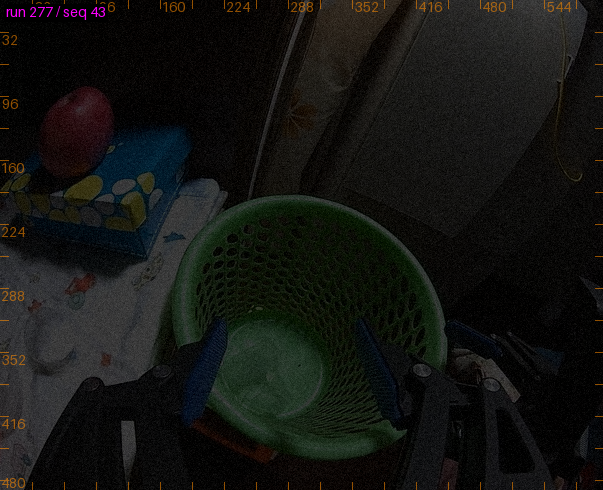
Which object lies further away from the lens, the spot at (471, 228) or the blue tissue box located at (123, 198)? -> spot at (471, 228)
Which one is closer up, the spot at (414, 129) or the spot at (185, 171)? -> spot at (185, 171)
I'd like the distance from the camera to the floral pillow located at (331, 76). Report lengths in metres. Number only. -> 0.466
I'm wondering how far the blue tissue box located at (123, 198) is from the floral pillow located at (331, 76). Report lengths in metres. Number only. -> 0.487
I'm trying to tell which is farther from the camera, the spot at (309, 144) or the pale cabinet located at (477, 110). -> spot at (309, 144)
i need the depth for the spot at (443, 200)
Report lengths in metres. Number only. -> 0.553
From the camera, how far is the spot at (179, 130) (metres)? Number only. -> 0.249
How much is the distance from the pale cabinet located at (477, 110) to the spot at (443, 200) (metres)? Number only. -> 0.241
